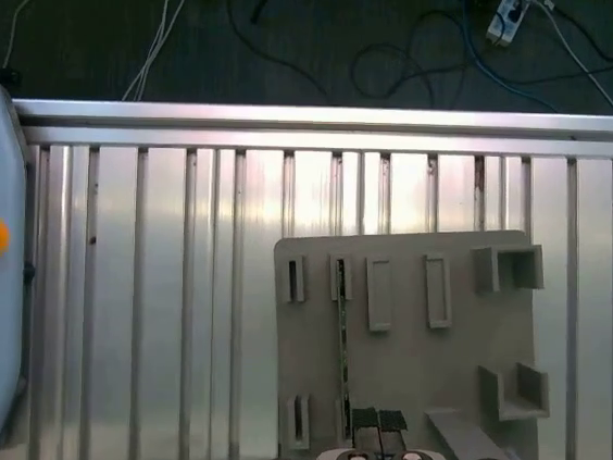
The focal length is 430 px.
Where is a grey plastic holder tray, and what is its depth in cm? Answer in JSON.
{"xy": [438, 303], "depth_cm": 33.8}
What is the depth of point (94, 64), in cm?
118.6
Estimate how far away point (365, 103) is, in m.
1.194
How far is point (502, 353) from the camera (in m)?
0.347
